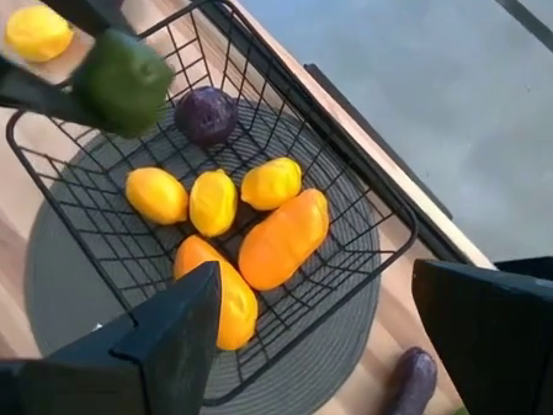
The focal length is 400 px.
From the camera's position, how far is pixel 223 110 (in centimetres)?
41.7

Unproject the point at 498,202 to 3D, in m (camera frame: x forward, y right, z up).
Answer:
(1.389, 0.785, 0.017)

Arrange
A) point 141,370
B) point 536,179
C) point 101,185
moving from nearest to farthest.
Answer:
point 141,370 → point 101,185 → point 536,179

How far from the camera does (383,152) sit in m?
0.461

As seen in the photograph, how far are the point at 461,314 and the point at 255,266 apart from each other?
316 mm

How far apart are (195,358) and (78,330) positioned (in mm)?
380

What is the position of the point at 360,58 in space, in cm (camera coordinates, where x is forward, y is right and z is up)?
(150.0, 31.8, 56.4)

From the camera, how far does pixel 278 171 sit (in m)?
0.405

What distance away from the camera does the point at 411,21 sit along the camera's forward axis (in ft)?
5.077

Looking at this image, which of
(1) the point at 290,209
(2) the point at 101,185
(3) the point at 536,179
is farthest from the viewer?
(3) the point at 536,179

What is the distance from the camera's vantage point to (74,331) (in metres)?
0.403

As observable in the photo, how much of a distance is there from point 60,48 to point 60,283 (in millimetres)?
267

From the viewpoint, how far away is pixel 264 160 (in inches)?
18.06

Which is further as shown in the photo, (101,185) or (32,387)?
(101,185)

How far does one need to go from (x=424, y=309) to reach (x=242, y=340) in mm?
293

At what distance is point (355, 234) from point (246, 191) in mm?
133

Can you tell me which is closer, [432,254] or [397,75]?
[432,254]

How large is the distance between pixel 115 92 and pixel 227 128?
22.0 cm

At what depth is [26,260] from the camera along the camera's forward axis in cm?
41.6

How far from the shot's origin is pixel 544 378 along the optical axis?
59mm

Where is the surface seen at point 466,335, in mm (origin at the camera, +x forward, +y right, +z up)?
(79, 38, -26)

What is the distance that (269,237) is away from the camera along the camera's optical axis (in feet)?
1.276
